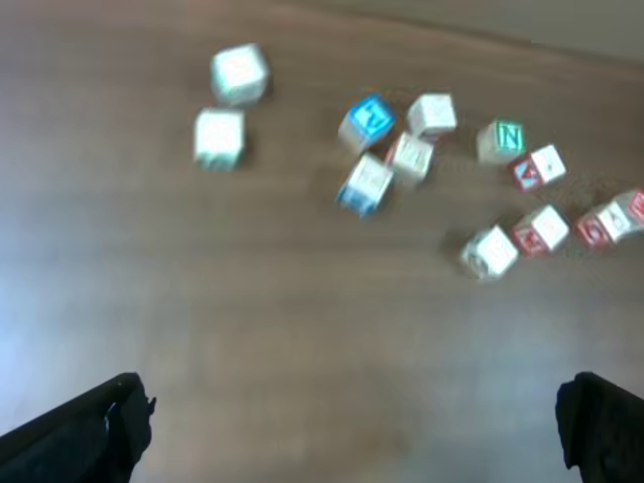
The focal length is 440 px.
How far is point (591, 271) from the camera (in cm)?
42.4
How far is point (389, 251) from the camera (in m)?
0.37
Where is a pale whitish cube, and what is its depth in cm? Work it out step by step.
Pixel: (239, 65)
Edge pixels: (212, 79), (268, 70)
Size in the image = √((268 - 212)² + (79 - 70)²) = 57 px
Real size ≈ 4.3 cm
Depth = focal length × real size / size in the image = 440 × 4.3 / 57 = 33.2 cm
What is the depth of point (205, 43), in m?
0.36
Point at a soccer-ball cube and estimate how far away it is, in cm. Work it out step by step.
Pixel: (540, 232)
Edge pixels: (528, 215), (554, 249)
Size in the image = √((554 - 528)² + (249 - 215)²) = 43 px
Real size ≈ 3.7 cm
Depth = focal length × real size / size in the image = 440 × 3.7 / 43 = 37.9 cm
